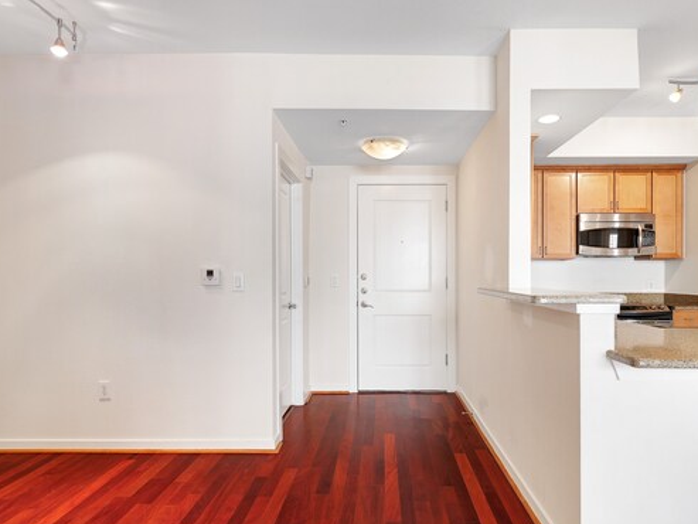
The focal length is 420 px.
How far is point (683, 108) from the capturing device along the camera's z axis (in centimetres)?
336

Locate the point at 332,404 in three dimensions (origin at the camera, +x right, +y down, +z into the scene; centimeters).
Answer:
(-14, 126, 372)

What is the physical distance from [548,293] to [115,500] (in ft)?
7.74

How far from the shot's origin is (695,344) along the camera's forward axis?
59.4 inches

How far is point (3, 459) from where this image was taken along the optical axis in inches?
109

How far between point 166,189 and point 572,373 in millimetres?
2563

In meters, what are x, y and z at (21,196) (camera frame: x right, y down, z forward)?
(-2.10, -0.42, 2.90)

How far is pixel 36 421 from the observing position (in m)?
2.87

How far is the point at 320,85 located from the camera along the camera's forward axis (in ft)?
9.11

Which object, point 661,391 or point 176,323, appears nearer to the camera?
point 661,391

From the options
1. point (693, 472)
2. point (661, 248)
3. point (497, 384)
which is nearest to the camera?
point (693, 472)

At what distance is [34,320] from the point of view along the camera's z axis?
2874mm

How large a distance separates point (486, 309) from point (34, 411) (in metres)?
3.09

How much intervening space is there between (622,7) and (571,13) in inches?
9.8

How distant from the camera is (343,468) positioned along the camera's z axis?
2.51 meters

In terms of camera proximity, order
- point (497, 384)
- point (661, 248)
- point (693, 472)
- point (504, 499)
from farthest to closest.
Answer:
point (661, 248) > point (497, 384) > point (504, 499) > point (693, 472)

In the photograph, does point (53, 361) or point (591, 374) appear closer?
point (591, 374)

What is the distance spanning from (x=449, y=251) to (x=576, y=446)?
265 cm

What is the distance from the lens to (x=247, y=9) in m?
2.33

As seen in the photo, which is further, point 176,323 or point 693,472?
point 176,323

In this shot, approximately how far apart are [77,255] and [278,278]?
1.29 meters

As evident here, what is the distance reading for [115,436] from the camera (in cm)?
283

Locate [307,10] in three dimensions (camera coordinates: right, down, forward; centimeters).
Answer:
(-21, -133, 231)
